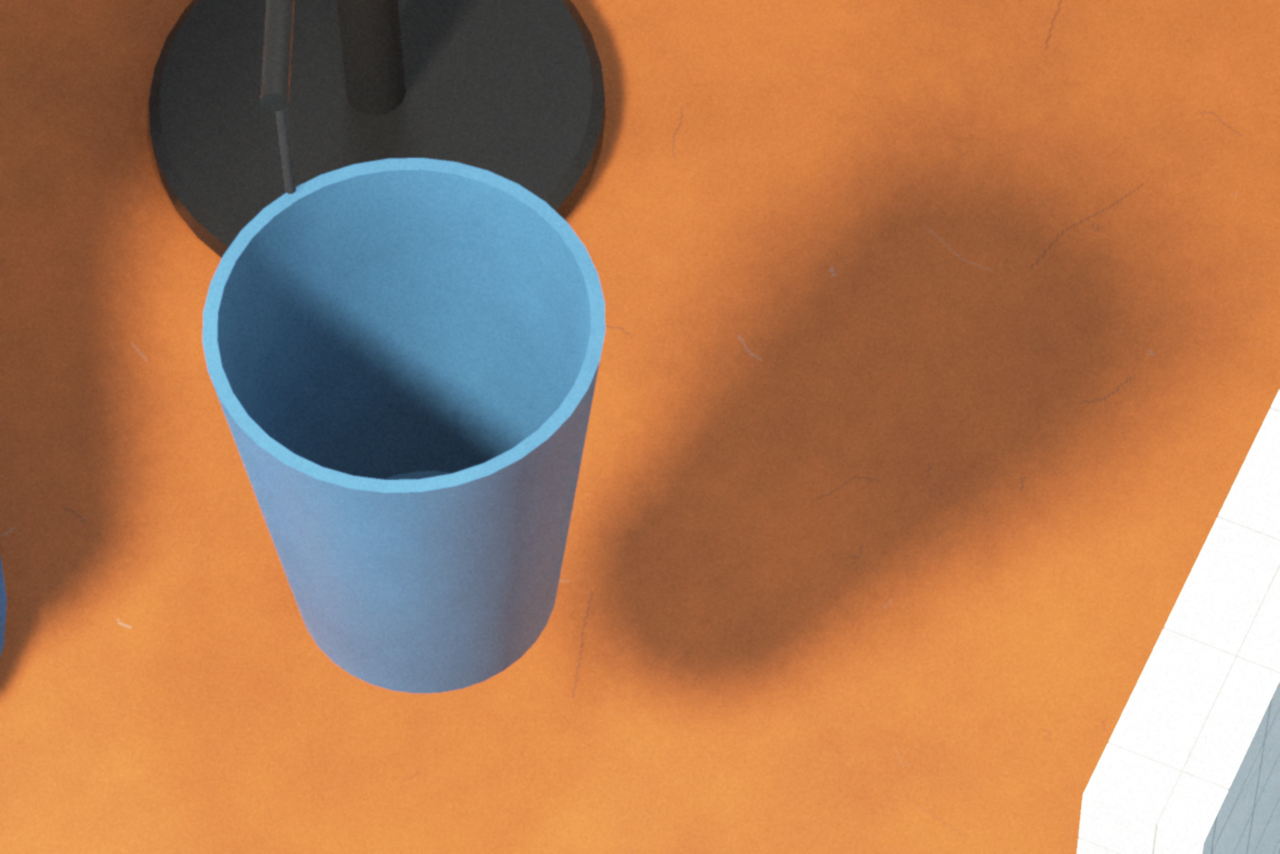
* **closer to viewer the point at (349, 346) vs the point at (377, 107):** The point at (349, 346)
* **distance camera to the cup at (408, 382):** 1.2 m
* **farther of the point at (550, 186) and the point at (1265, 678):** The point at (550, 186)
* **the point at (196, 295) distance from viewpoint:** 1.4 m
